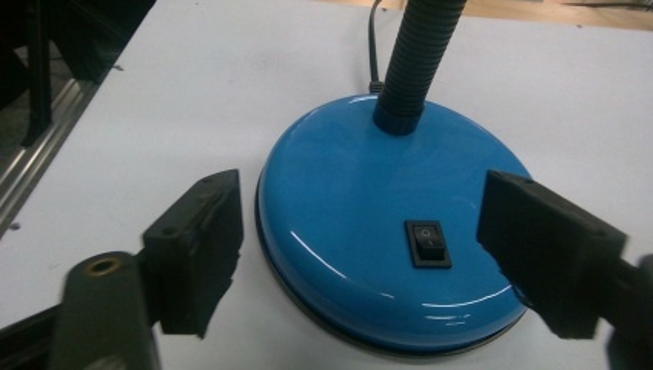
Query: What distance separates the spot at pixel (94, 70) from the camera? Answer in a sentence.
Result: The z-distance from the camera to the spot at pixel (94, 70) is 51.1 inches.
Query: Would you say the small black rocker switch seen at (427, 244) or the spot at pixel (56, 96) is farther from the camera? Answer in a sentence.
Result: In this photo, of the small black rocker switch seen at (427, 244) and the spot at pixel (56, 96), the more distant one is the spot at pixel (56, 96).
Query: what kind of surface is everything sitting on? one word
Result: Table
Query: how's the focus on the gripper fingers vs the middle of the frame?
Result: The gripper fingers look a bit blurry, while the middle of the frame is sharper.
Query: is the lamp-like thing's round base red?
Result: No, the round base is blue.
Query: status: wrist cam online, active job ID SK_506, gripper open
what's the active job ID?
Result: The active job ID is SK_506.
